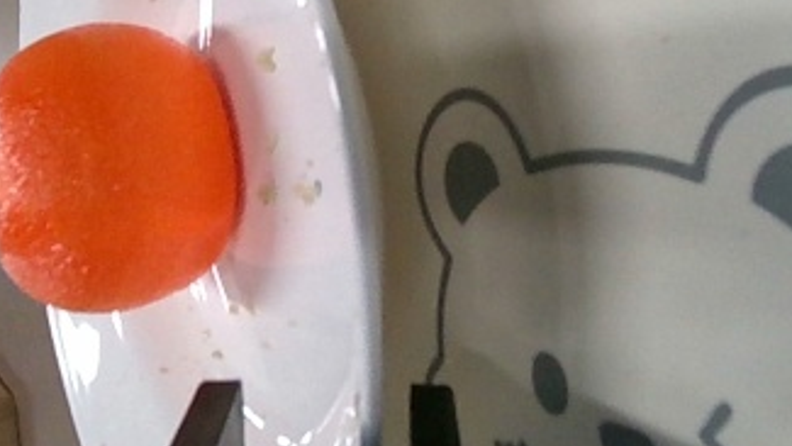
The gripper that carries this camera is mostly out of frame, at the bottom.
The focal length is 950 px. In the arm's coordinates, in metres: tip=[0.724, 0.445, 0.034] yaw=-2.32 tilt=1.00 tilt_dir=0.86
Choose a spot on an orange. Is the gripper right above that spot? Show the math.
Orange: at (113, 169)
Where the gripper would land: (479, 392)
Error right in the picture ≈ -0.089 m
Error up in the picture ≈ 0.034 m
Picture right, in the arm's axes = (cos(yaw), sin(yaw)) = (cos(-2.32), sin(-2.32)) = (-0.681, -0.732)
Picture up, in the arm's axes = (-sin(yaw), cos(yaw)) = (0.732, -0.681)
Move = error right · picture right + error up · picture up = -0.089 · (-0.681, -0.732) + 0.034 · (0.732, -0.681) = (0.085, 0.042) m
Goal = tip + move = (0.724, 0.445) + (0.085, 0.042) = (0.809, 0.487) m
Length of the move = √(0.085² + 0.042²) = 0.095 m
Lined up (within 0.02 m)? 0.095 ≥ 0.02, so no
